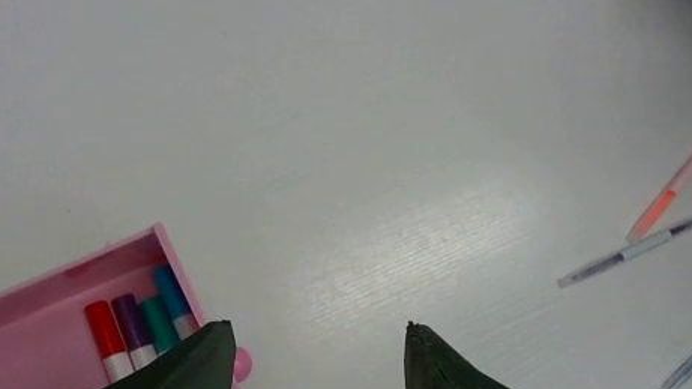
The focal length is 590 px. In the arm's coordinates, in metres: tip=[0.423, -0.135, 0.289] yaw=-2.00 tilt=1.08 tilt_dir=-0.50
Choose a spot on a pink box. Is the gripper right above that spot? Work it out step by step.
Pink box: at (15, 353)
Going straight down, the gripper lands at: (275, 369)
Offset right in the picture ≈ -0.140 m
Offset up in the picture ≈ 0.005 m
Picture right, in the arm's axes = (cos(yaw), sin(yaw)) = (cos(-2.00), sin(-2.00)) = (-0.416, -0.909)
Picture up, in the arm's axes = (-sin(yaw), cos(yaw)) = (0.909, -0.416)
Move = offset right × picture right + offset up × picture up = -0.140 × (-0.416, -0.909) + 0.005 × (0.909, -0.416) = (0.063, 0.125) m
New position = tip + move = (0.423, -0.135) + (0.063, 0.125) = (0.486, -0.010) m
Length of the move = √(0.063² + 0.125²) = 0.140 m
Lined up (within 0.02 m)? 0.140 ≥ 0.02, so no
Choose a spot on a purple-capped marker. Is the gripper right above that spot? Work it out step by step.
Purple-capped marker: at (132, 323)
Going straight down, the gripper lands at: (275, 369)
Offset right in the picture ≈ -0.080 m
Offset up in the picture ≈ 0.022 m
Picture right, in the arm's axes = (cos(yaw), sin(yaw)) = (cos(-2.00), sin(-2.00)) = (-0.416, -0.909)
Picture up, in the arm's axes = (-sin(yaw), cos(yaw)) = (0.909, -0.416)
Move = offset right × picture right + offset up × picture up = -0.080 × (-0.416, -0.909) + 0.022 × (0.909, -0.416) = (0.053, 0.064) m
New position = tip + move = (0.423, -0.135) + (0.053, 0.064) = (0.476, -0.071) m
Length of the move = √(0.053² + 0.064²) = 0.083 m
Lined up (within 0.02 m)? 0.083 ≥ 0.02, so no
